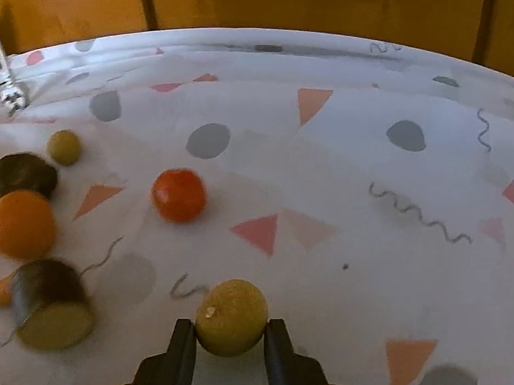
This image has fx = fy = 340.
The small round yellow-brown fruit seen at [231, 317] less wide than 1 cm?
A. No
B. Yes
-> A
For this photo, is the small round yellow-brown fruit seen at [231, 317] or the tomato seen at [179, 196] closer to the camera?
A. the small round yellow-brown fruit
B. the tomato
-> A
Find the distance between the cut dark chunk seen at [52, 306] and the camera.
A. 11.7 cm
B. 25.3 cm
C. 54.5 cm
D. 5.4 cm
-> A
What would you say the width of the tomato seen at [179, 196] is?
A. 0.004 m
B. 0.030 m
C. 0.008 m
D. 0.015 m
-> B
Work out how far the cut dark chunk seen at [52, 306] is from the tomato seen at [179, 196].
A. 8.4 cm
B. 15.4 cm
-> A
